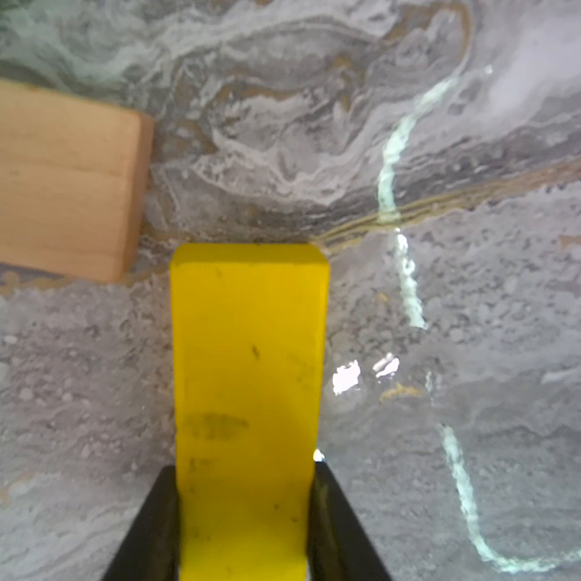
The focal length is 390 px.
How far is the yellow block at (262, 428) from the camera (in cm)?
7.9
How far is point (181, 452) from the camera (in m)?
0.080
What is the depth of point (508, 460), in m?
0.102
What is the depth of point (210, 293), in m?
0.071
